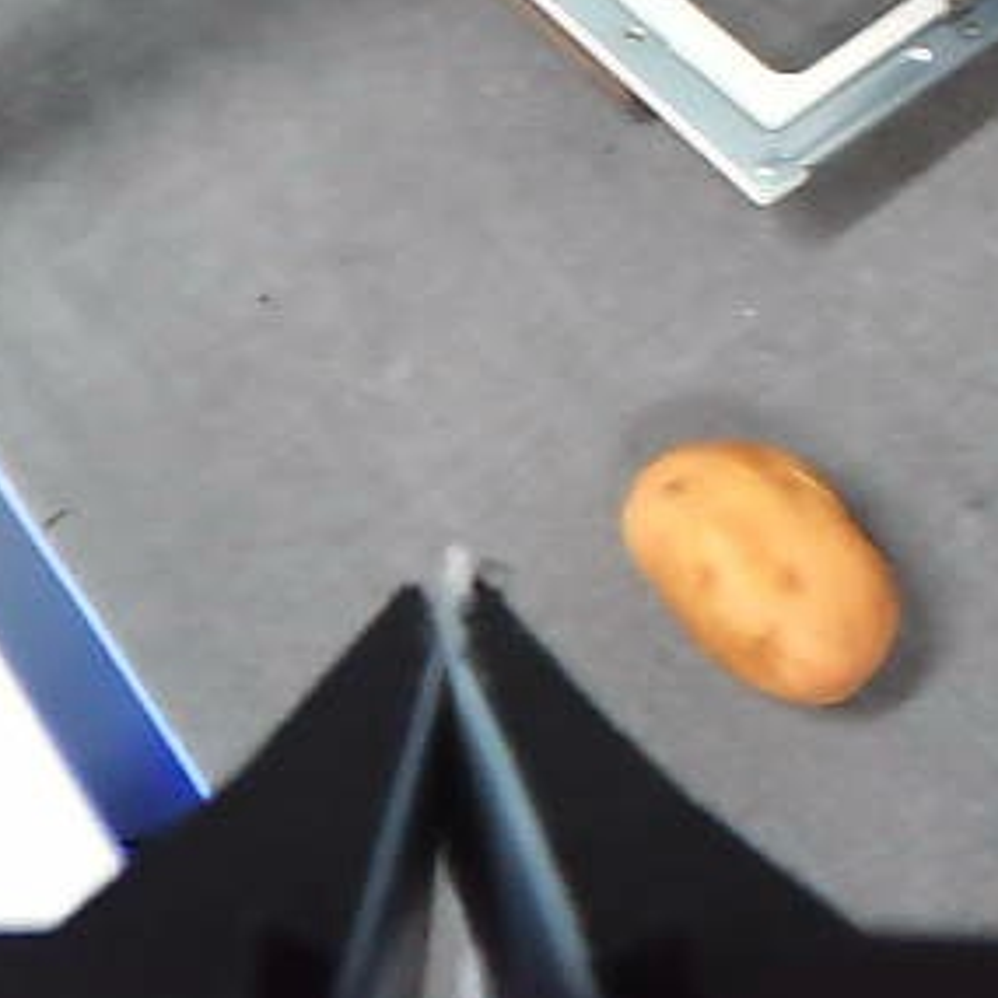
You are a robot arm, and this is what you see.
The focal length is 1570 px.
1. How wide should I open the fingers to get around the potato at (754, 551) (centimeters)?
5.9 cm
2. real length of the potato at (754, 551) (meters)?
0.090 m
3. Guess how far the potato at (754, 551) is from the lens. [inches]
18.4 in
